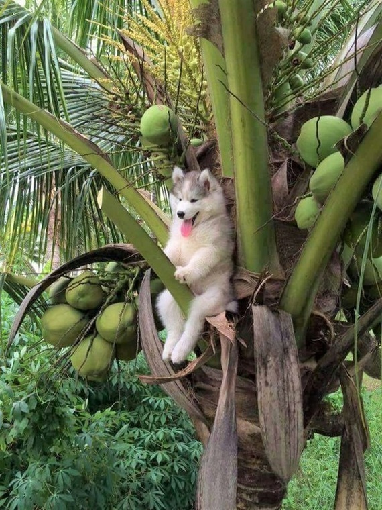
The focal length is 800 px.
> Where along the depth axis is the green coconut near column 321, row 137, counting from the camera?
2.236 m
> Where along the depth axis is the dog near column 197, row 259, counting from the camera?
2.619 m
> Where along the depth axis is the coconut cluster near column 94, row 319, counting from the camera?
2.795 m
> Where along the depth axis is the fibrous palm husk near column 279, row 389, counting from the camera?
2.314 m
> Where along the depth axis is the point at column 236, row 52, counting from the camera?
2.399 m
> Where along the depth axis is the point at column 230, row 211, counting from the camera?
2.774 m
